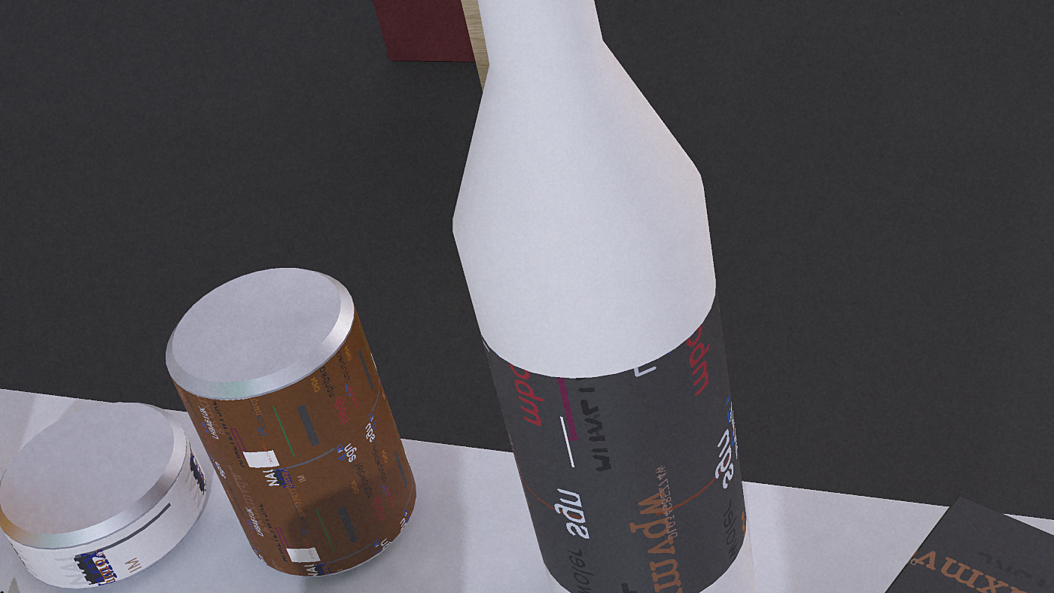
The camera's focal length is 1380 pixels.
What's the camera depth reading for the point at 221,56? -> 9.0 feet.
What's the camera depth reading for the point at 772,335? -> 5.9 feet.
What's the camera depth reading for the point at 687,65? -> 7.8 feet.
